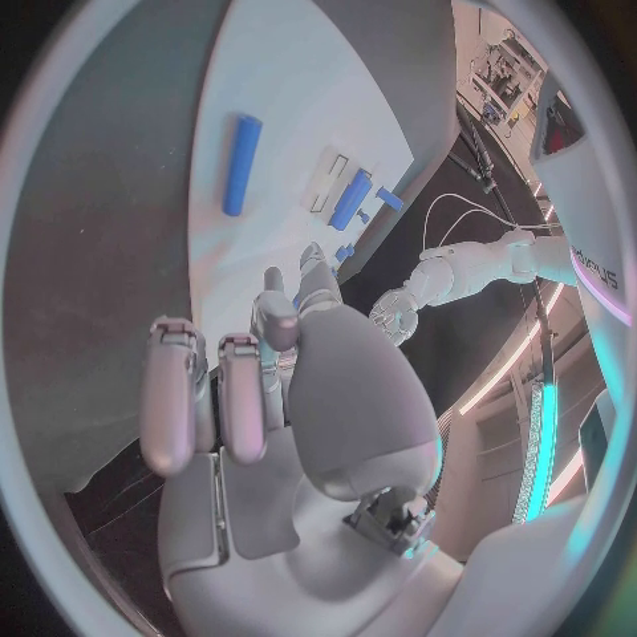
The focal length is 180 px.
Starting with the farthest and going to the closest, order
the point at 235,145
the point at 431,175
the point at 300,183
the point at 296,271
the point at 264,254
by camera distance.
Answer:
the point at 431,175 → the point at 296,271 → the point at 264,254 → the point at 300,183 → the point at 235,145

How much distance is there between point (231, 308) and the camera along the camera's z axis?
0.706 ft

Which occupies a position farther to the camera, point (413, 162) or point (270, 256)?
point (413, 162)

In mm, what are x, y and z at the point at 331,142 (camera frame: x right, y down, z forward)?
(17, -123, 127)

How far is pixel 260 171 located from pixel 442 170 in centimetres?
77.3

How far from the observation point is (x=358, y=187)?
0.166m

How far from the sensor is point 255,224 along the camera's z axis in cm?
14.6

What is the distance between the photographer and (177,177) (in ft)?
0.234

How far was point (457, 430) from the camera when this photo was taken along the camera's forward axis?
168.1cm

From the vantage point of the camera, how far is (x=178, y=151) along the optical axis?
63 mm

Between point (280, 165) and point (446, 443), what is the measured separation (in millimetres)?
2457

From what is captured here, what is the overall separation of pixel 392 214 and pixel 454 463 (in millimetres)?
2400

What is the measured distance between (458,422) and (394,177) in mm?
2653

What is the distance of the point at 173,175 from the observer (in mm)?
69

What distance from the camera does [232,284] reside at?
183mm

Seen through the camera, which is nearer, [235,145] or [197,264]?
[235,145]

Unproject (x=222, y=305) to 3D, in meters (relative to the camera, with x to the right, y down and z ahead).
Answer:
(-0.105, -0.011, 0.195)

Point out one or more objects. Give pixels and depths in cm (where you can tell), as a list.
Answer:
- block [351,199]: 17.5 cm
- board [285,80]
- rod [240,162]: 7.9 cm
